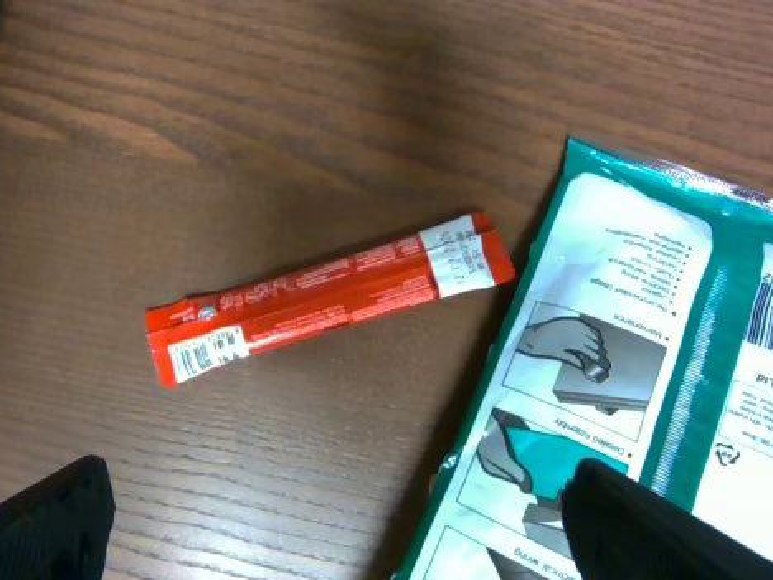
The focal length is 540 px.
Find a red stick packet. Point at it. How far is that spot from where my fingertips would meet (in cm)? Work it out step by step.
Where the fingertips would meet: at (328, 487), depth ≈ 9.5 cm
Red stick packet: at (210, 329), depth ≈ 22.5 cm
Forward = object depth - fingertip depth = 22.5 - 9.5 = 13.0 cm
Right of the fingertips ≈ -5.1 cm
Down from the fingertips ≈ -2.0 cm
Total distance = √(forward² + right² + down²) = √(13.0² + (-5.1)² + (-2.0)²) = 14.1 cm
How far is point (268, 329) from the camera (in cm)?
22.4
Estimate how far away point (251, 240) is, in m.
0.24
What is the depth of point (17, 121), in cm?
24.0
